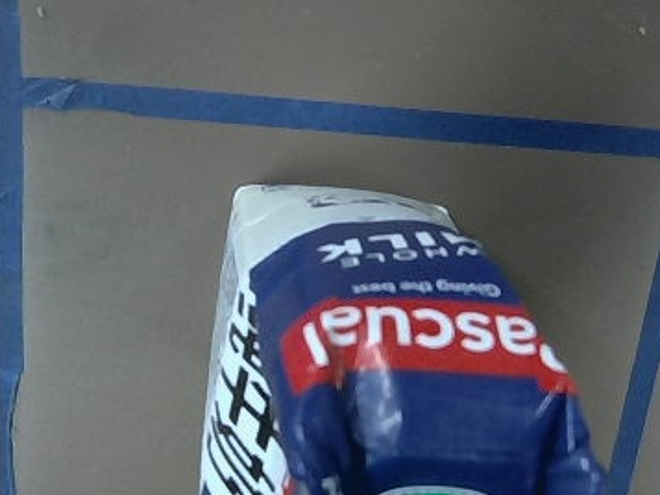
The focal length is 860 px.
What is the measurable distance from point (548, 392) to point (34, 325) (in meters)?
0.220

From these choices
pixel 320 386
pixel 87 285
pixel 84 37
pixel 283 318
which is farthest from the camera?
pixel 87 285

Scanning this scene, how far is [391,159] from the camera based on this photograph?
0.982 ft

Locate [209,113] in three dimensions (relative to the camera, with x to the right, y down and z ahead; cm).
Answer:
(-4.0, -4.5, 29.1)

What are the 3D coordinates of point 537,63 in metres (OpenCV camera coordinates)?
(0.069, -0.061, 0.294)

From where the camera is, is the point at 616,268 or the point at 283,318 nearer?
the point at 283,318

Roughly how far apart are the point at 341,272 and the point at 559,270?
17.4cm

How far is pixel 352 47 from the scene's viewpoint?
0.288 metres

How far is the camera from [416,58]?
0.954ft

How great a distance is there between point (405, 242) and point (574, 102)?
0.495ft

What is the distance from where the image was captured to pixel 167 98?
28.8 cm

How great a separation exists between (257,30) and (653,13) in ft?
0.429

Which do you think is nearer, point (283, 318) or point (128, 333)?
point (283, 318)

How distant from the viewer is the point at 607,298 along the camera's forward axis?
1.044ft

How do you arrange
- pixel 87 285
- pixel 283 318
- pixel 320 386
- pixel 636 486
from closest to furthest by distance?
1. pixel 320 386
2. pixel 283 318
3. pixel 87 285
4. pixel 636 486

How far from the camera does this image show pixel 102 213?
298mm

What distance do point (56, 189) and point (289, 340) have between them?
6.93 inches

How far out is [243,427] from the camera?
191 millimetres

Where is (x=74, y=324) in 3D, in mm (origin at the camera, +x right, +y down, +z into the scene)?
(-92, 28, 308)

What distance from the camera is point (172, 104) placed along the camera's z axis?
289mm

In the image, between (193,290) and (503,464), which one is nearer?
(503,464)

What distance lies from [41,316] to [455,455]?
0.698 ft

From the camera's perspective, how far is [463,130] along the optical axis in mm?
298
